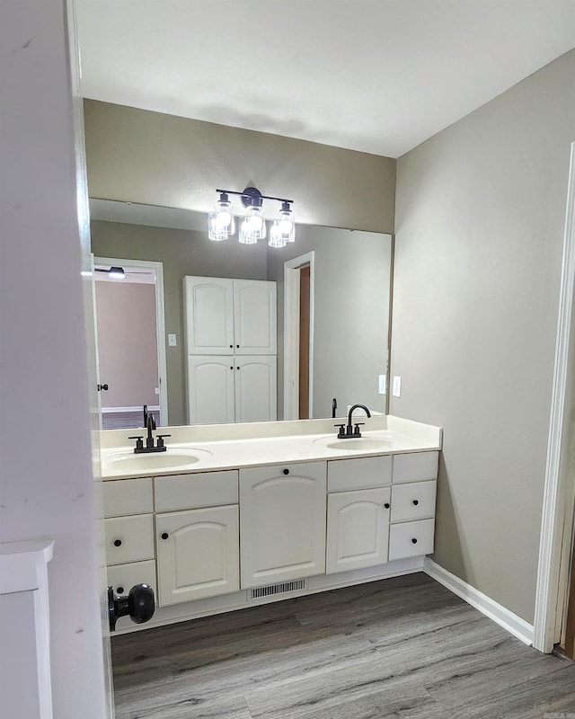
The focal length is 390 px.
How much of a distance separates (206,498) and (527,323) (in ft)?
5.33

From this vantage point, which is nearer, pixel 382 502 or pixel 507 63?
pixel 507 63

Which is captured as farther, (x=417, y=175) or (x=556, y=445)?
(x=417, y=175)

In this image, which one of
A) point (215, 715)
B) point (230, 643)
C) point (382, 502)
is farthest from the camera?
point (382, 502)

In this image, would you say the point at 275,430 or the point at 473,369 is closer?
the point at 473,369

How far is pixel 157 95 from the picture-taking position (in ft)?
5.99

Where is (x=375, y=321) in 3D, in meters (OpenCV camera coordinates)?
(0.58, -0.25, 2.57)

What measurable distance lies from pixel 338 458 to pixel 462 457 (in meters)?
0.66

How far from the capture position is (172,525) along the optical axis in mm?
1743

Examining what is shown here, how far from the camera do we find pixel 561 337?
156cm

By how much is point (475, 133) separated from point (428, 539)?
2.17 meters

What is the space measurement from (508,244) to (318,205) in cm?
106

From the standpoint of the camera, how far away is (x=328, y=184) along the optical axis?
2.34m

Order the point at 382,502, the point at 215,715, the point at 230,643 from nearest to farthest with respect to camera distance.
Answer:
1. the point at 215,715
2. the point at 230,643
3. the point at 382,502

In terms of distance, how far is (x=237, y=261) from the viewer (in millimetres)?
2293

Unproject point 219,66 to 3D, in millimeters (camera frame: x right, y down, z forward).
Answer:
(-282, -1214, 1629)

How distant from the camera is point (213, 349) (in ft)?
7.46

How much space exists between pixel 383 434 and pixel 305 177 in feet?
5.36

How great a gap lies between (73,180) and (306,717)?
70.1 inches

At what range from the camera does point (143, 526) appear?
170cm

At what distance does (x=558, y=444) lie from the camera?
5.22 ft

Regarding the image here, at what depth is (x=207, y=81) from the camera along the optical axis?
5.65ft

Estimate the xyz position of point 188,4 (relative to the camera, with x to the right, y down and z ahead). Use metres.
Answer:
(-0.33, -1.20, 1.32)
